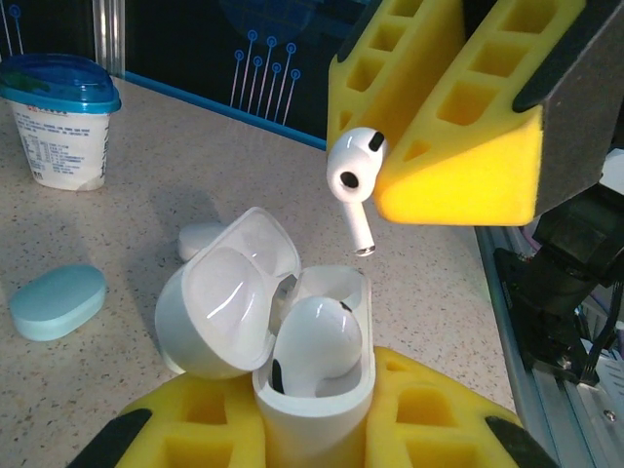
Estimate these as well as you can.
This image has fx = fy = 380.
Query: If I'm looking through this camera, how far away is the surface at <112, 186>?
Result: 40.8 centimetres
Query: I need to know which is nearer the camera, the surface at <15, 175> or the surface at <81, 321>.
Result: the surface at <81, 321>
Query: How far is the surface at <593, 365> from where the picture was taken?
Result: 35.8 centimetres
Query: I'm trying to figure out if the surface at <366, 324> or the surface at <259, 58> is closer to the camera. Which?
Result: the surface at <366, 324>
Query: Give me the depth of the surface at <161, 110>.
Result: 61.4 centimetres
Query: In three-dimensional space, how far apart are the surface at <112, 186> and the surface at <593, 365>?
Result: 51.8 centimetres
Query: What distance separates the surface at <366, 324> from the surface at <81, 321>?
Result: 25.2 centimetres
